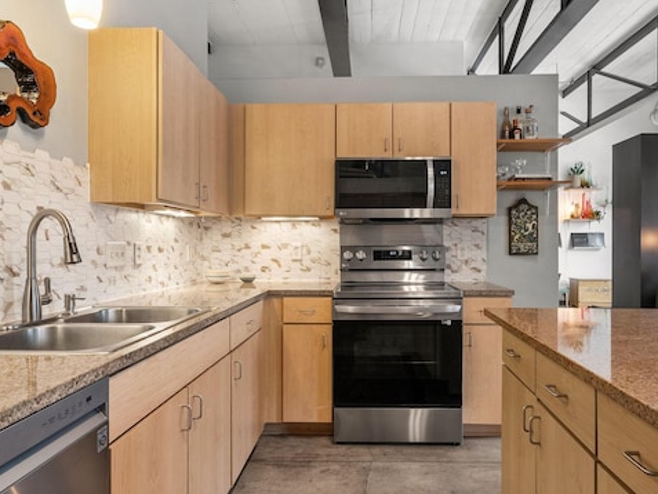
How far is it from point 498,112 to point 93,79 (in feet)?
8.88

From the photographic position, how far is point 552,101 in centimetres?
333

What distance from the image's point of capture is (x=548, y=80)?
334cm

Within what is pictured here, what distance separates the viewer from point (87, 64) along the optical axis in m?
2.10

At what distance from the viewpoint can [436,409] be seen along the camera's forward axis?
2.70 m

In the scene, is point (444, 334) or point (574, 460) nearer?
point (574, 460)

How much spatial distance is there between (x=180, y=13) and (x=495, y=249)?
271 cm

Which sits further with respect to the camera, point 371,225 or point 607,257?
point 607,257

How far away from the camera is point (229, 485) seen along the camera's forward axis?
2131 millimetres

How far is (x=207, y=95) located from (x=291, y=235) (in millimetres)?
1194

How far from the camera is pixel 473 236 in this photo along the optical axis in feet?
11.0

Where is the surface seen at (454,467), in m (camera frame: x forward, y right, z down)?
(2.45, 0.70, 1.23)

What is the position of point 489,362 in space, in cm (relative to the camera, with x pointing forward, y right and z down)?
(277, 102, 73)

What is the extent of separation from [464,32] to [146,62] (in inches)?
132

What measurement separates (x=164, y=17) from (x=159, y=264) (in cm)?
147

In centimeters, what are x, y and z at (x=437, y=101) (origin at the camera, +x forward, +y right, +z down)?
(338, 84, -111)

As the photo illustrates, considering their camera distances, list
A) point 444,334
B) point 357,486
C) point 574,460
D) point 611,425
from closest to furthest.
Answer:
point 611,425 < point 574,460 < point 357,486 < point 444,334

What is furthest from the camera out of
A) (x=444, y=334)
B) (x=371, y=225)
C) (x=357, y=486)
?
(x=371, y=225)

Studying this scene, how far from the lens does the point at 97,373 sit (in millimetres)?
1063

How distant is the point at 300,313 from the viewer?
2880 millimetres

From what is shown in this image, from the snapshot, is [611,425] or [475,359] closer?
[611,425]

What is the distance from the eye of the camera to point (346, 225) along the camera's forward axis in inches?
132

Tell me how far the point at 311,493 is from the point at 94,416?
1.50 meters
